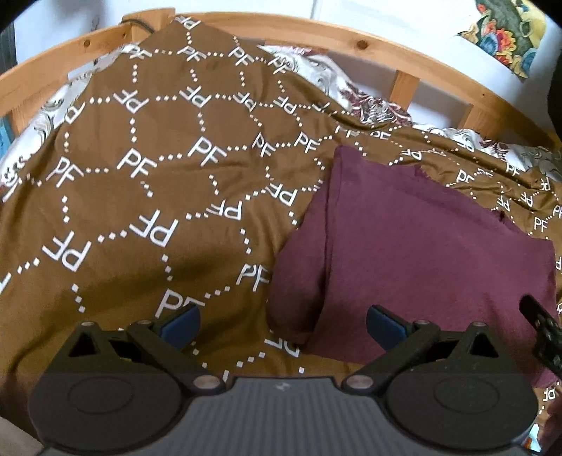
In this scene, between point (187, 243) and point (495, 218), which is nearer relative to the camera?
point (187, 243)

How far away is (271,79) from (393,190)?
0.236 m

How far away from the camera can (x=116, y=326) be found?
15.4 centimetres

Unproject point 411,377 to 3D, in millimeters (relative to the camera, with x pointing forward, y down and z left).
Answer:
(56, 36, -34)

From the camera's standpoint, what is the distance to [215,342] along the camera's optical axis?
0.182 m

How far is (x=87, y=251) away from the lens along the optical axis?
0.481 feet

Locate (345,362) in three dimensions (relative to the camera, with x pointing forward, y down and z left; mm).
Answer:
(189, 95, -49)

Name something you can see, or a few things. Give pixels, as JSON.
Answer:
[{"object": "maroon garment", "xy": [422, 253]}]

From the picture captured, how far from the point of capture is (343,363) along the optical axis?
188 mm

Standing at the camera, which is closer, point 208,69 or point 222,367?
point 222,367

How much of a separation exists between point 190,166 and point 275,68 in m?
0.226

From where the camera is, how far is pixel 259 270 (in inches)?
8.80

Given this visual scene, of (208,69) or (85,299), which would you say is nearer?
(85,299)

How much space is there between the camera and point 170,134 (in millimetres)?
226

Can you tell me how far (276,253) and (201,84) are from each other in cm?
21.4

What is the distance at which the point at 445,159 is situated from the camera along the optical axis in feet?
1.077

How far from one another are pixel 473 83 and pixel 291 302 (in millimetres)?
567

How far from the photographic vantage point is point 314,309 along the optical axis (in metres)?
0.196
